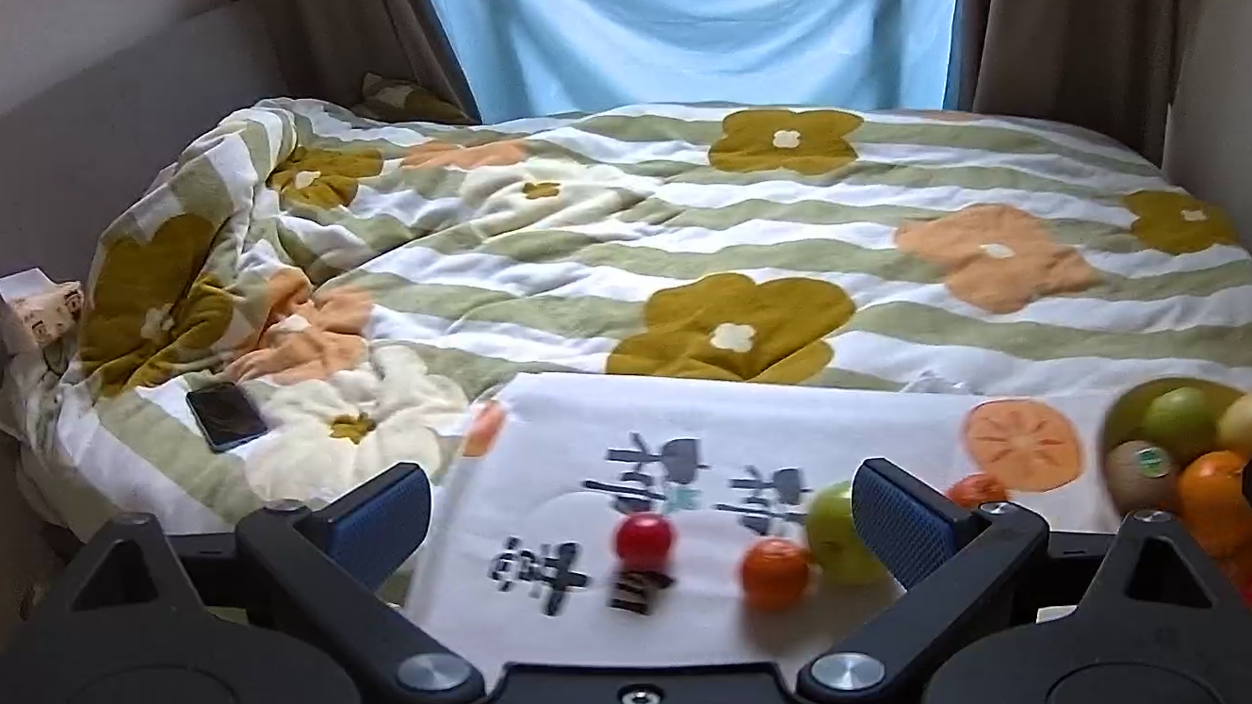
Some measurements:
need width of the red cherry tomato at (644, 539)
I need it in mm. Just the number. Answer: 30
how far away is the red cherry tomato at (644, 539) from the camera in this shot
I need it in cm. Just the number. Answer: 34.6
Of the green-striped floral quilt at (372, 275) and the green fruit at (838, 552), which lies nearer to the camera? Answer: green fruit
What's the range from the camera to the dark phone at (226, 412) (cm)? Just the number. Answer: 76.2
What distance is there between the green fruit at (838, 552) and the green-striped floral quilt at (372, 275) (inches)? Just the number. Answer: 34.4
